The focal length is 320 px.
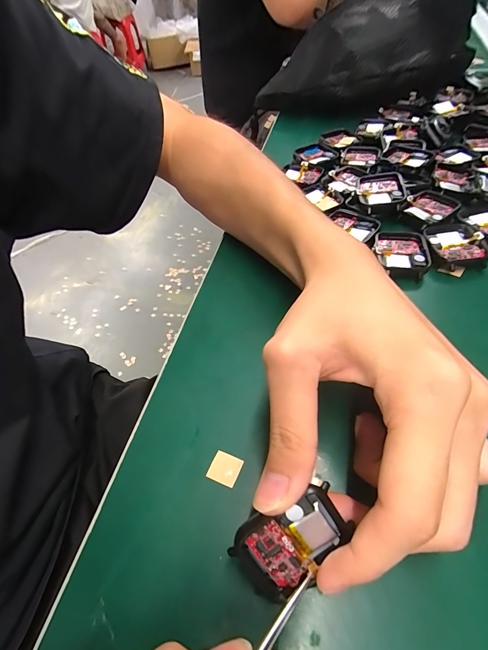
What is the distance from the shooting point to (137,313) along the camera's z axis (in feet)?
4.24

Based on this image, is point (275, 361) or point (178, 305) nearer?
point (275, 361)

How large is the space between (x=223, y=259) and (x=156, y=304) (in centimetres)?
108.5

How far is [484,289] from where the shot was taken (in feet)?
0.79

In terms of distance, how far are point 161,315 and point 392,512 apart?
1.23 m

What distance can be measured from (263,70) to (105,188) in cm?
78.1

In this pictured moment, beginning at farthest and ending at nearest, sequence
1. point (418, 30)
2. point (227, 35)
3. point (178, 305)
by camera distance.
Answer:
point (178, 305) > point (227, 35) > point (418, 30)

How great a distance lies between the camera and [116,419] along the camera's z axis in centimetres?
34.4

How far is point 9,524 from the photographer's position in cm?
25.8

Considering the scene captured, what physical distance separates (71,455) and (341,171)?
39.4 centimetres

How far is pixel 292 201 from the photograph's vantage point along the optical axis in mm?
217

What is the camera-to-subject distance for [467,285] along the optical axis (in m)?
0.24

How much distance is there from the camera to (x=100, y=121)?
247mm

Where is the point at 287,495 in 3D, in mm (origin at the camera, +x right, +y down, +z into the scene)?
(17, 67, 118)

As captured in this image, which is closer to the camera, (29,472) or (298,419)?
(298,419)

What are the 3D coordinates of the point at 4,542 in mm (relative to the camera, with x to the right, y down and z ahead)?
(-212, 193, 253)

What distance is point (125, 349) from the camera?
115.7 centimetres

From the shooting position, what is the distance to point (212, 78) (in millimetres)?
987

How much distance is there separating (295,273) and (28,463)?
0.29 metres

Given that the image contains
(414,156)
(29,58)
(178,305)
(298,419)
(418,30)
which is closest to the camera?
(298,419)

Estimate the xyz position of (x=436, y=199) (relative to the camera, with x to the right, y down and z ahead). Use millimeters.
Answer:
(167, -106, 297)

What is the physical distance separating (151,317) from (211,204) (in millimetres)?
1051

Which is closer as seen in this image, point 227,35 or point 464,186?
point 464,186
